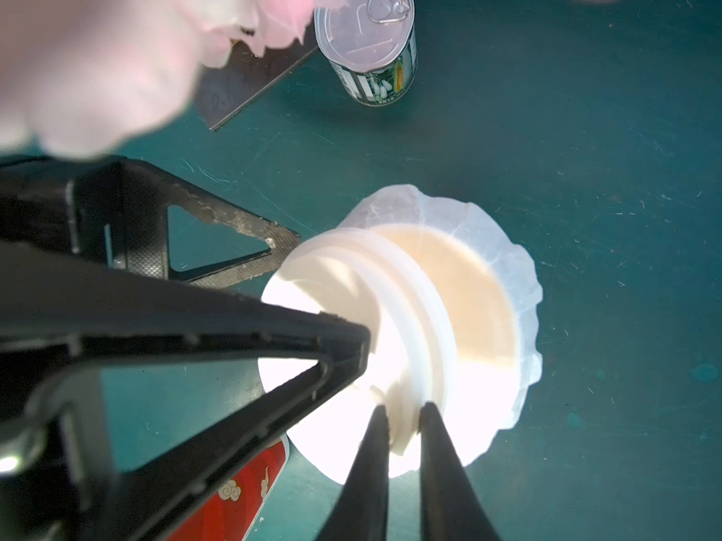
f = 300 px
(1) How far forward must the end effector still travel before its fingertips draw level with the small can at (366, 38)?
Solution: 0.212 metres
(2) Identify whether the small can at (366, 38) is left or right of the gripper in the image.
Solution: left
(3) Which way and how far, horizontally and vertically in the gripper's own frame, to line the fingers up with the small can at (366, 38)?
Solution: 0.026 metres left and 0.125 metres up
